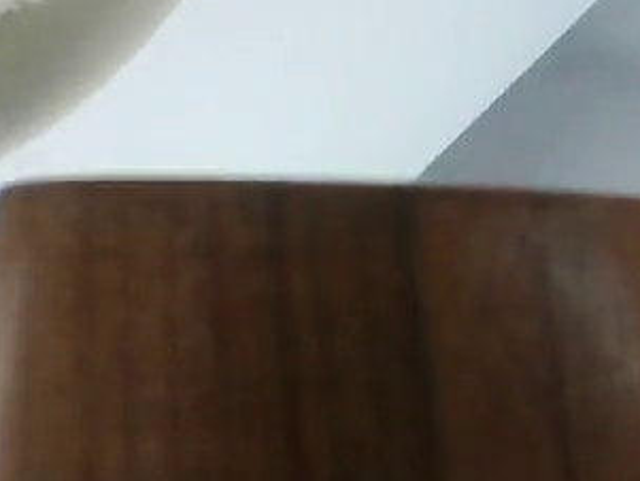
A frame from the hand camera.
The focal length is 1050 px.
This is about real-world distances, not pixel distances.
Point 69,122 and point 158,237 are 19 cm apart.
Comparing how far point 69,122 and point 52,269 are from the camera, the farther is point 69,122.
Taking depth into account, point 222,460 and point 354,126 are 32 cm apart.
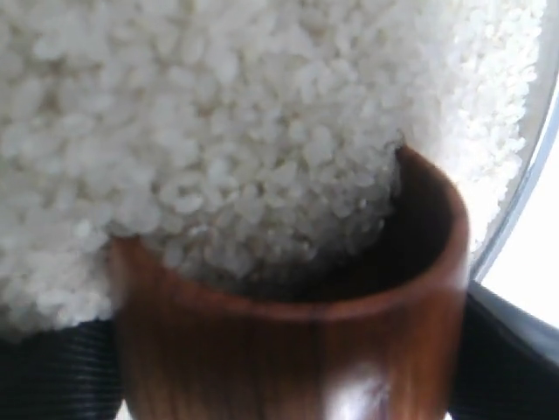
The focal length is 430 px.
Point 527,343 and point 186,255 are 6 cm apart.
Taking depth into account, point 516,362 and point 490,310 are 1 cm apart.
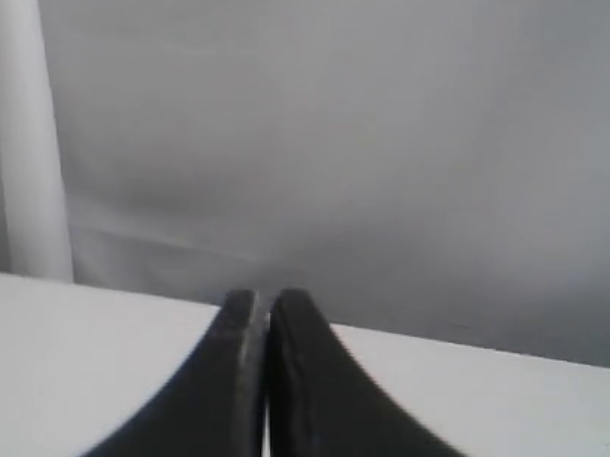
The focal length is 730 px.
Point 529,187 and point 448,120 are 10 cm apart.
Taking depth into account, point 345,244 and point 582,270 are 23 cm apart.
